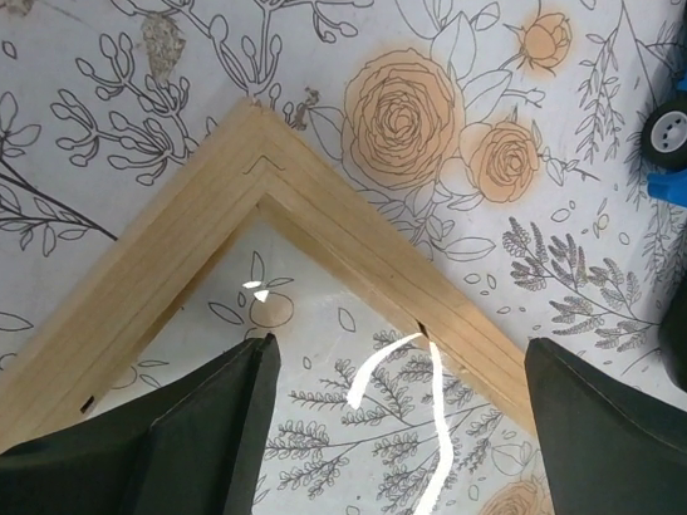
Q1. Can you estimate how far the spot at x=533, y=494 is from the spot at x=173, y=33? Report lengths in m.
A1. approximately 0.227m

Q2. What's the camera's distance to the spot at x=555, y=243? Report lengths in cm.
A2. approximately 19.3cm

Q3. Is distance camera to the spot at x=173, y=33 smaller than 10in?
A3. yep

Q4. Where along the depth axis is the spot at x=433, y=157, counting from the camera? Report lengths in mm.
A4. approximately 163mm

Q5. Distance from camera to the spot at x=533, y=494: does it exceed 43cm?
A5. nope

